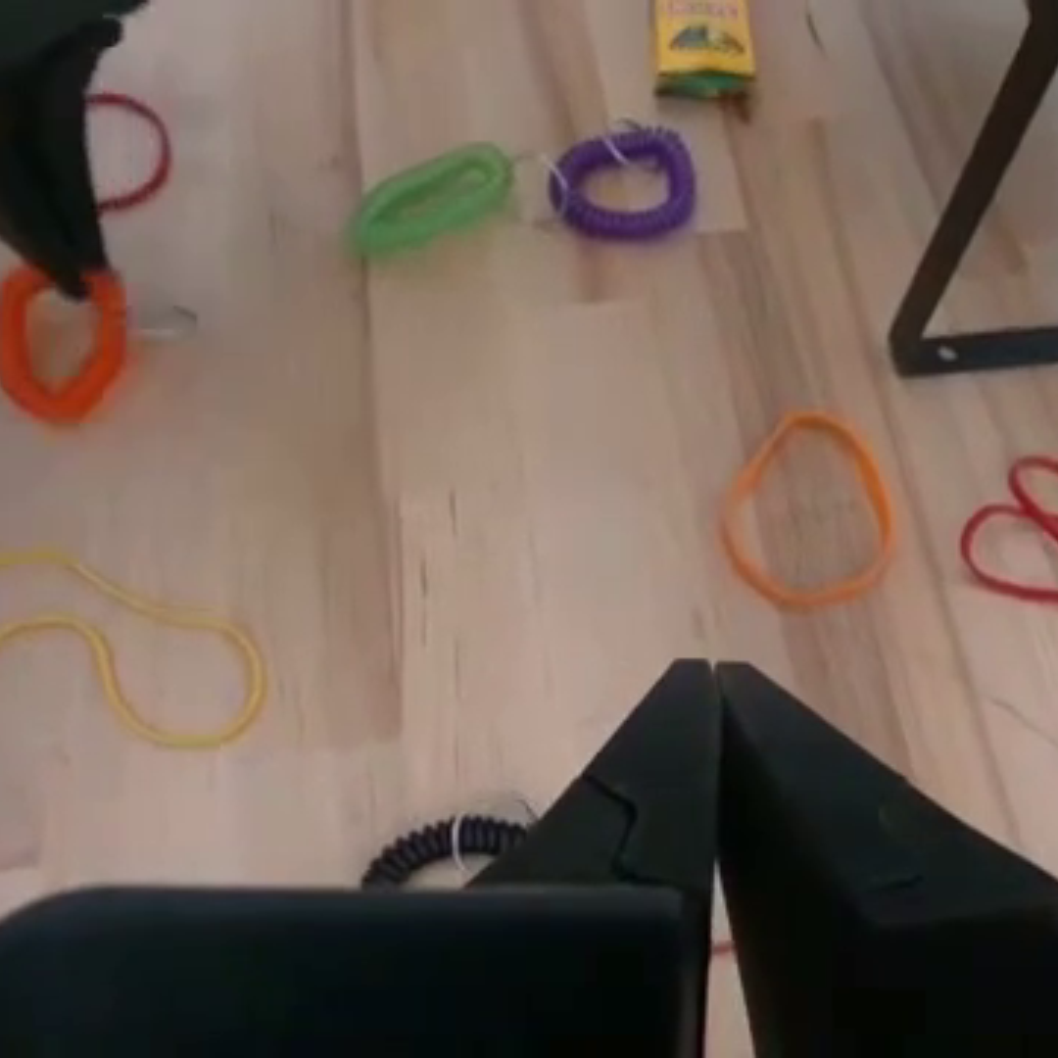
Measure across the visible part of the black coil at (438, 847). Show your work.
Real size ≈ 4.1 cm
Edges: (364, 871), (518, 822)
Apparent size = √((518 − 364)² + (871 − 822)²) = 162 px
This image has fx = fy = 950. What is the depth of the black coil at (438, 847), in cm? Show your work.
Depth = focal length × real size ÷ apparent size = 950 × 4.1 ÷ 162 = 24.0 cm
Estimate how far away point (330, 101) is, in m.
0.355
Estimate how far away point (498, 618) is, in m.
0.275
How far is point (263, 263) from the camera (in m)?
0.323
